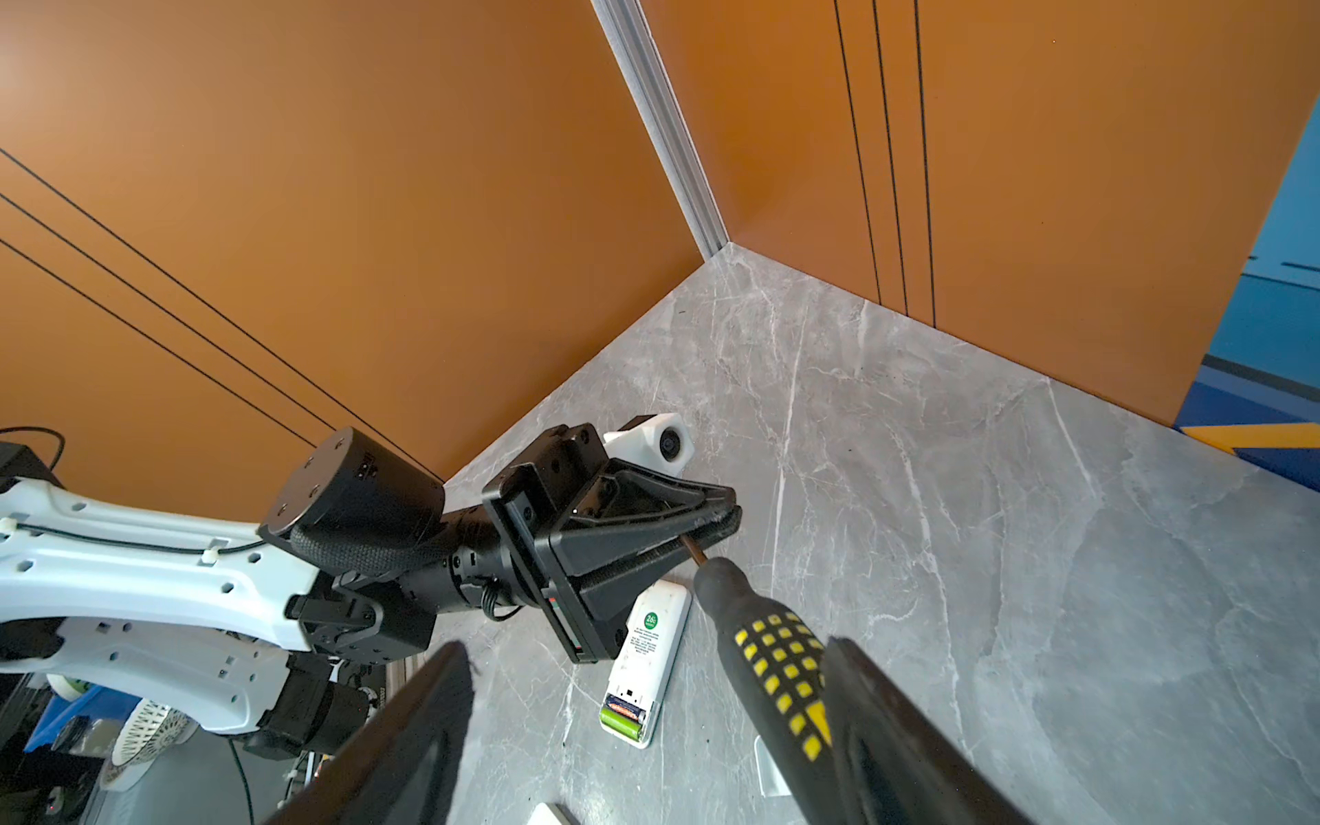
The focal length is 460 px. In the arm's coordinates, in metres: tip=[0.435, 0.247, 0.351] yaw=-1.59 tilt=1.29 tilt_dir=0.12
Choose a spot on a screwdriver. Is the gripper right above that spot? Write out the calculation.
Screwdriver: pixel (772, 651)
Spot straight below the gripper: (859, 824)
Gap right in the image ≈ 0.023 m, after correcting for the viewing angle (in raw pixels, the point is left of the landing spot)
Gap up in the image ≈ 0.005 m
Image right, in the arm's axes = (cos(yaw), sin(yaw)) = (cos(-1.59), sin(-1.59)) = (-0.019, -1.000)
Image up, in the arm's axes = (-sin(yaw), cos(yaw)) = (1.000, -0.019)
Move = gap right * image right + gap up * image up = 0.023 * (-0.019, -1.000) + 0.005 * (1.000, -0.019) = (0.005, -0.023) m
Goal = tip + move = (0.435, 0.247) + (0.005, -0.023) = (0.440, 0.224) m
Length of the move = sqrt(0.005^2 + (-0.023)^2) = 0.024 m
Lined up (within 0.02 m)? 0.024 >= 0.02, so no
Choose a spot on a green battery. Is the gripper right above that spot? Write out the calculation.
Green battery: pixel (616, 720)
Spot straight below the gripper: (859, 824)
Gap right in the image ≈ -0.183 m
Gap up in the image ≈ 0.074 m
Image right, in the arm's axes = (cos(yaw), sin(yaw)) = (cos(-1.59), sin(-1.59)) = (-0.019, -1.000)
Image up, in the arm's axes = (-sin(yaw), cos(yaw)) = (1.000, -0.019)
Move = gap right * image right + gap up * image up = -0.183 * (-0.019, -1.000) + 0.074 * (1.000, -0.019) = (0.077, 0.182) m
Goal = tip + move = (0.435, 0.247) + (0.077, 0.182) = (0.512, 0.429) m
Length of the move = sqrt(0.077^2 + 0.182^2) = 0.198 m
Lined up (within 0.02 m)? 0.198 >= 0.02, so no
